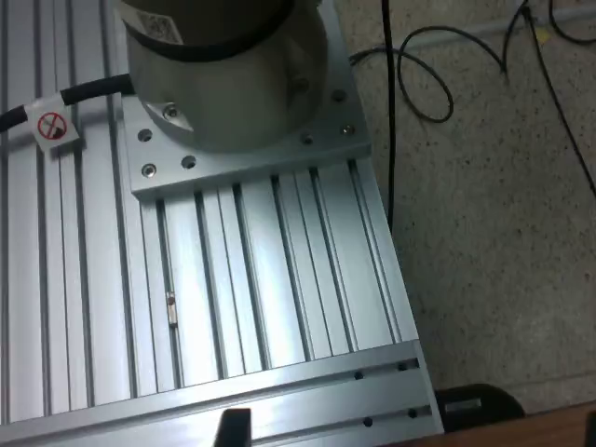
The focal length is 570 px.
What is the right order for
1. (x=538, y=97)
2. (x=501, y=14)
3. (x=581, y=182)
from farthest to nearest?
1. (x=501, y=14)
2. (x=538, y=97)
3. (x=581, y=182)

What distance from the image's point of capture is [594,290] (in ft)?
3.807

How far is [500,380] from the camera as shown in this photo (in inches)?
43.76

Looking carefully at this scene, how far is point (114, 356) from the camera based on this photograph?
1.311 feet

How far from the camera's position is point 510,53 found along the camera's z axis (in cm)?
136.8

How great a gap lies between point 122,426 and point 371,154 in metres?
0.261

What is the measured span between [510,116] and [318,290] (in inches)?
41.99

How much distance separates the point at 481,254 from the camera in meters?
1.199

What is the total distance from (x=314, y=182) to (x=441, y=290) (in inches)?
32.04

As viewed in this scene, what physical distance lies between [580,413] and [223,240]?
28.7 centimetres

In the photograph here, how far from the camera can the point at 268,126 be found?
40.7 centimetres

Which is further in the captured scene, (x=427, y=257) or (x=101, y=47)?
(x=427, y=257)

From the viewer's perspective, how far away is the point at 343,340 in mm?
387

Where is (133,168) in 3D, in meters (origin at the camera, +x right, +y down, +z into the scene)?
(-0.122, -0.043, 0.425)

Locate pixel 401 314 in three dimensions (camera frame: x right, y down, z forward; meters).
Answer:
(0.071, 0.061, 0.388)

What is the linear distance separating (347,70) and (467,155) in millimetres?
908

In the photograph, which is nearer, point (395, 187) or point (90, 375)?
point (90, 375)

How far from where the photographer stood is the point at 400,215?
1244 mm

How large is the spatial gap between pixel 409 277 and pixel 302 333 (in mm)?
832

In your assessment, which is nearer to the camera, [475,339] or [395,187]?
[475,339]

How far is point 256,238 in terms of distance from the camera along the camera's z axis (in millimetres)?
418

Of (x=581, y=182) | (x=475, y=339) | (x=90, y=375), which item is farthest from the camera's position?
(x=581, y=182)

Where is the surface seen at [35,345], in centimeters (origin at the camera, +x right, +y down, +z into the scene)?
(-18.6, 8.5, 40.9)
